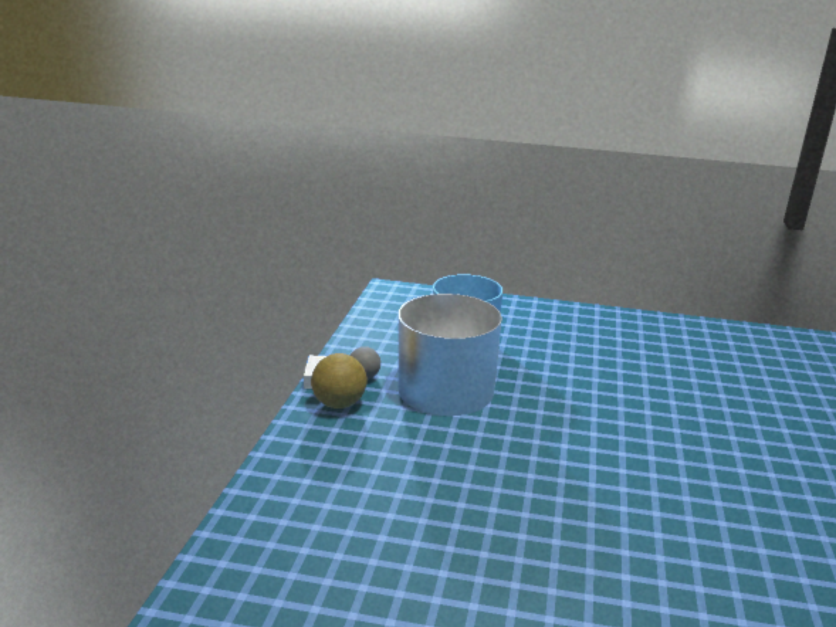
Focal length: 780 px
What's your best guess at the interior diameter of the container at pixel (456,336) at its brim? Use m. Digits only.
0.12

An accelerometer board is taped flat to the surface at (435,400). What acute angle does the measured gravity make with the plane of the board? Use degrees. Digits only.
2

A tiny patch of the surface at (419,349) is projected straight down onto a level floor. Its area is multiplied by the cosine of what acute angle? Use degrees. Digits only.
90

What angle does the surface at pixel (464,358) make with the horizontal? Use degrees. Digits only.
90

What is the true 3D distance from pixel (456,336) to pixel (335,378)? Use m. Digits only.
0.19

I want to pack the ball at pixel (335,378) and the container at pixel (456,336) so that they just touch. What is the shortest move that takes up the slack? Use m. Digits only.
0.04

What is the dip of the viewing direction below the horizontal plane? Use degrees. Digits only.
25

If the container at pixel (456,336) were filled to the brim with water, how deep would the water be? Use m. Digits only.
0.10

